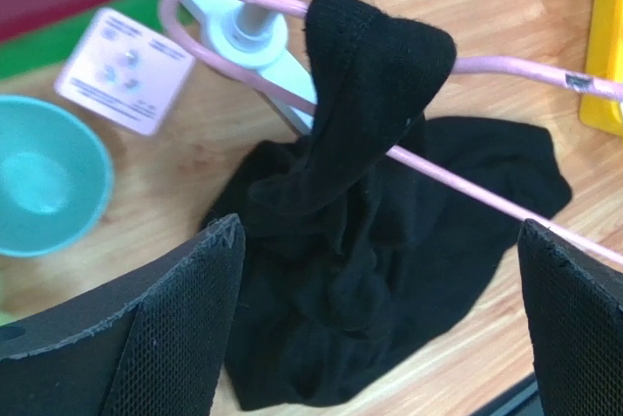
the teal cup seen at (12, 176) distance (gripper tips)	0.314 m
